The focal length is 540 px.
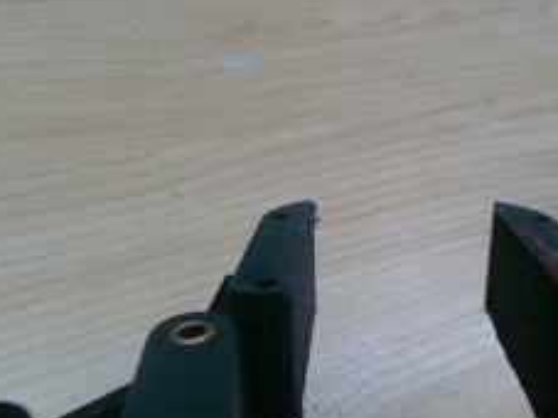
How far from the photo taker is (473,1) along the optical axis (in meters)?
0.34

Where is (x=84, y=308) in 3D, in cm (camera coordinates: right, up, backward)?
(-5.3, -2.8, -15.7)

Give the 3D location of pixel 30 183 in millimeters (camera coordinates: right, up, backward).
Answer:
(-83, 9, -193)

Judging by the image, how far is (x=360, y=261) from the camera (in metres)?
0.17

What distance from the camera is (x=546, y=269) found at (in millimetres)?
73

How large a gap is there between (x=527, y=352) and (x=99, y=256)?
5.11 inches

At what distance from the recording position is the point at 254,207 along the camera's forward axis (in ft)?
0.62

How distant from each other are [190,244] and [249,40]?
14.0 cm

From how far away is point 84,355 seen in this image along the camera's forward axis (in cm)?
14.6

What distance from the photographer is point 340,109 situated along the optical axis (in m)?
0.24

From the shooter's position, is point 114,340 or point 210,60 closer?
point 114,340

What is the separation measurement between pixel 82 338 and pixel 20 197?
0.203ft

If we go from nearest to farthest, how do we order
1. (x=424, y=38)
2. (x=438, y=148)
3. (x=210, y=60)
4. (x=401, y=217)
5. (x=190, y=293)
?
(x=190, y=293)
(x=401, y=217)
(x=438, y=148)
(x=210, y=60)
(x=424, y=38)

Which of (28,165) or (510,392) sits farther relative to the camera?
(28,165)

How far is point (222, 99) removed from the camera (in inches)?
9.27

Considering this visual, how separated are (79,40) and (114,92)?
4.7 cm

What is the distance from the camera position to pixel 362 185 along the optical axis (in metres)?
0.20

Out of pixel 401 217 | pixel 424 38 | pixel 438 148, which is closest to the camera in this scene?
pixel 401 217

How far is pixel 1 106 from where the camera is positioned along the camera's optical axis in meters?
0.22

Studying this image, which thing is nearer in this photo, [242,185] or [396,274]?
[396,274]

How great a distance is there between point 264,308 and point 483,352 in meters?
0.10

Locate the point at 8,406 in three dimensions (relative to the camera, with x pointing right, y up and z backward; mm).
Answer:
(-29, -22, -62)
